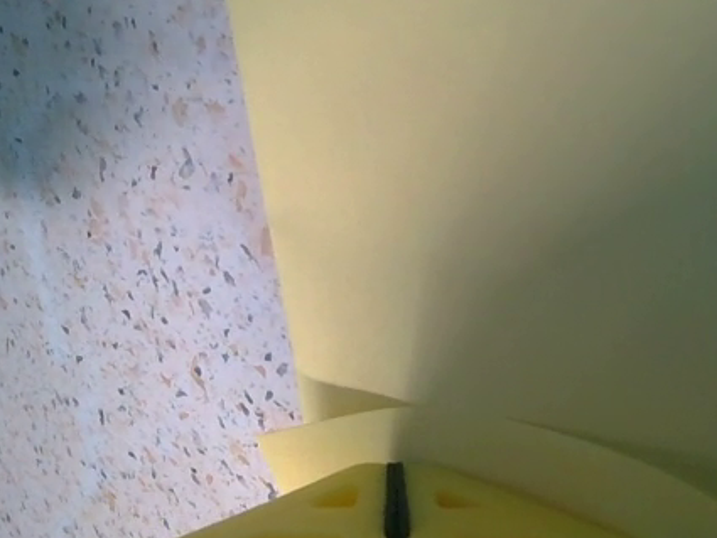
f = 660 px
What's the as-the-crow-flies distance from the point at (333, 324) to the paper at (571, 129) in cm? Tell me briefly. Best guess: 4.5 cm.
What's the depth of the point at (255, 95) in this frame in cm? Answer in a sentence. The depth is 9.4 cm.
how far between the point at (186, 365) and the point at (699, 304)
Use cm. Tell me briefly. Just about 9.2 cm.
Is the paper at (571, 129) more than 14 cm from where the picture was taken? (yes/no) no
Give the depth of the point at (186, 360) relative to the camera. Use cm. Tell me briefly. About 12.5 cm.
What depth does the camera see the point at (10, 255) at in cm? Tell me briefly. Depth: 16.7 cm.
